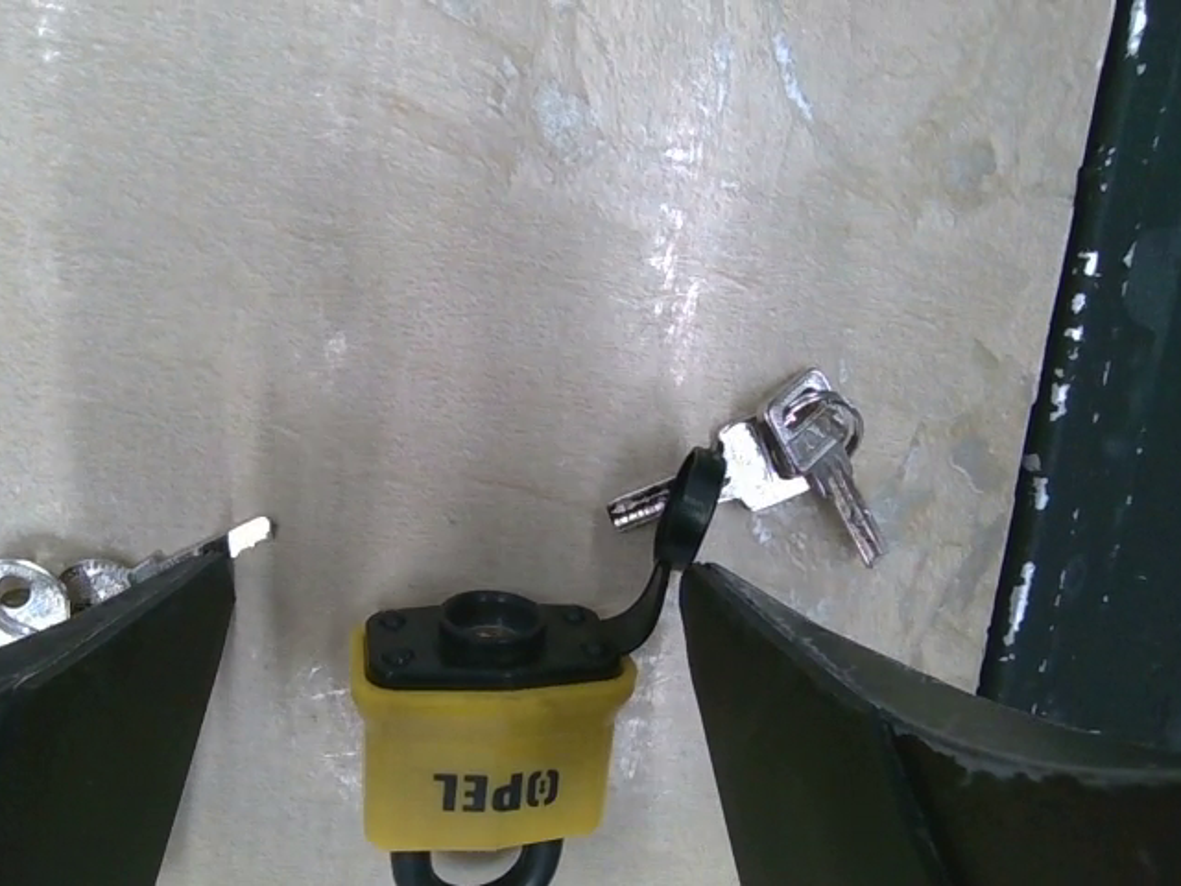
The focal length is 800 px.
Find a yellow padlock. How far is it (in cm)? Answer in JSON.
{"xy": [495, 672], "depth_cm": 13.5}
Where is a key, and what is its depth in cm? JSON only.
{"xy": [811, 416], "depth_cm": 15.3}
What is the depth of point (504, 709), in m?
0.134
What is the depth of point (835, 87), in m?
0.147
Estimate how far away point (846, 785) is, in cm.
8.1
